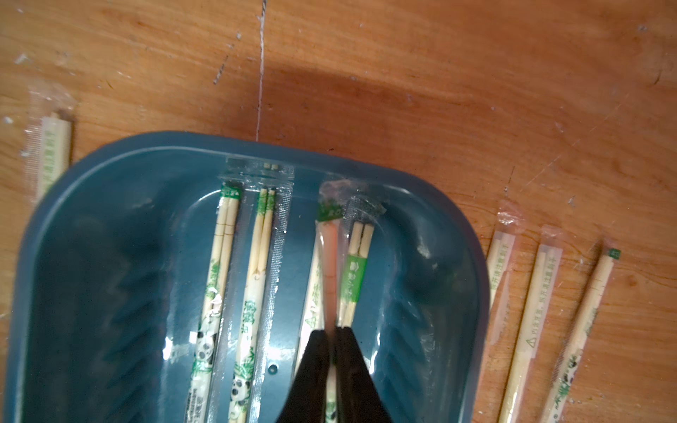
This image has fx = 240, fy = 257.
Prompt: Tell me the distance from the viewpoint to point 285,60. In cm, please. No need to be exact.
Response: It's about 14cm away.

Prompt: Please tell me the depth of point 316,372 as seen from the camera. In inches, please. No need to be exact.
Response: Approximately 3in.

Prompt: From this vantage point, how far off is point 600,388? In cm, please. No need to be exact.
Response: 18cm.

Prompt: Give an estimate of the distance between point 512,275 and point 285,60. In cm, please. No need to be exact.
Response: They're about 20cm apart.

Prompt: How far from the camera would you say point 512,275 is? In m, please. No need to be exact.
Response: Its depth is about 0.17m.

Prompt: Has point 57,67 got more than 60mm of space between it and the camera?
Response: yes

